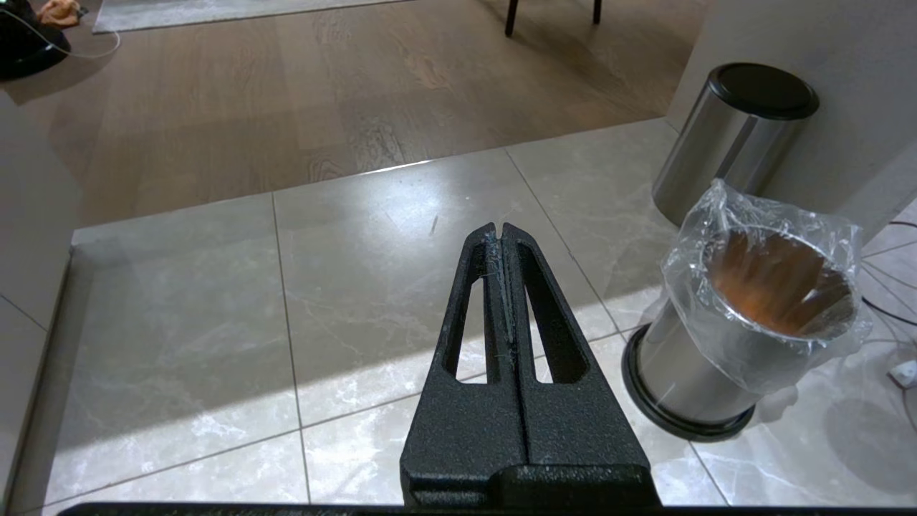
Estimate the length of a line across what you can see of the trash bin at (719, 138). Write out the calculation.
Actual size ≈ 20.2 cm
Edges: (688, 117), (770, 174)
Size in pixels = √((770 - 688)² + (174 - 117)²) = 100 px
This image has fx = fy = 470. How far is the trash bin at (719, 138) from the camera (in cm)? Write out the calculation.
Distance = focal length · actual size / size in pixels = 470 · 20.2 / 100 = 94.9 cm
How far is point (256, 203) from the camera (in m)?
1.125
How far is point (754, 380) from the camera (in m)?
0.582
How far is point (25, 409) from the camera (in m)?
0.689
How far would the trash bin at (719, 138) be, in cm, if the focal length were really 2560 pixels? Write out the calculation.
Distance = focal length · actual size / size in pixels = 2560 · 20.2 / 100 = 517.1 cm
